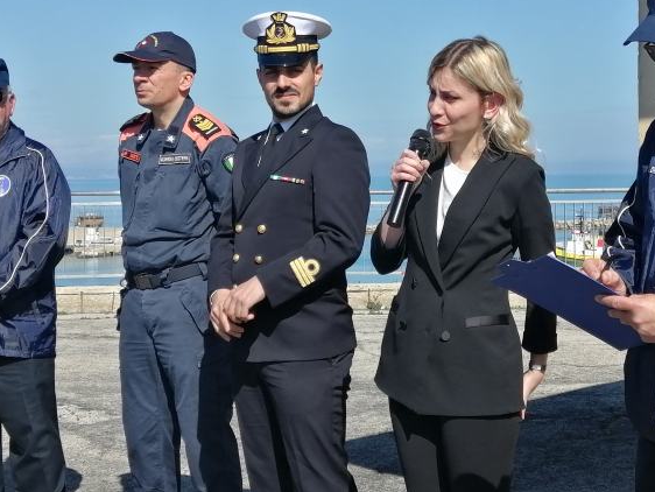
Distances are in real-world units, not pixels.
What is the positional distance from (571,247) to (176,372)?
789cm

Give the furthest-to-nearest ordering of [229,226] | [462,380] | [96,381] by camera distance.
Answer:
[96,381]
[229,226]
[462,380]

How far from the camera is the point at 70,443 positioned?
7.69 meters

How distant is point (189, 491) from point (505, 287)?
11.9 feet

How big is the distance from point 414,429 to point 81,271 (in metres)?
10.8

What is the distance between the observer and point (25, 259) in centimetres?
526

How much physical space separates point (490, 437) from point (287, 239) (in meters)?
1.13

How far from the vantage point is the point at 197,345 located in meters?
5.02

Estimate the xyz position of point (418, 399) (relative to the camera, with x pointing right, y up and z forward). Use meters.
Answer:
(0.29, -0.49, 3.83)

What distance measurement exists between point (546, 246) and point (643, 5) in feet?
4.66

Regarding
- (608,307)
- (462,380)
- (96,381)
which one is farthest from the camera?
(96,381)

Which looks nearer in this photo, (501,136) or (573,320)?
(573,320)

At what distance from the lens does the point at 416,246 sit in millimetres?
3988

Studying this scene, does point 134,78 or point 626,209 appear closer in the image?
point 626,209

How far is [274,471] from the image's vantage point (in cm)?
456

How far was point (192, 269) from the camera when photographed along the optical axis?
5046 mm

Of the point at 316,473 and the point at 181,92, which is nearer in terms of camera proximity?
the point at 316,473

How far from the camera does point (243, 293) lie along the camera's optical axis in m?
4.32

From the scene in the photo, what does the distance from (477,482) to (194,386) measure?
1.60 meters

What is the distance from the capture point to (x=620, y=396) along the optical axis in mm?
8680

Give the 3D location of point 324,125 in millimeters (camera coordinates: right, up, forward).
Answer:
(-11, 461, 4569)

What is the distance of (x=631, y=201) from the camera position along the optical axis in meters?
3.50

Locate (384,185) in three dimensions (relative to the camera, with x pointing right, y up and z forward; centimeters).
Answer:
(73, 77, 1535)
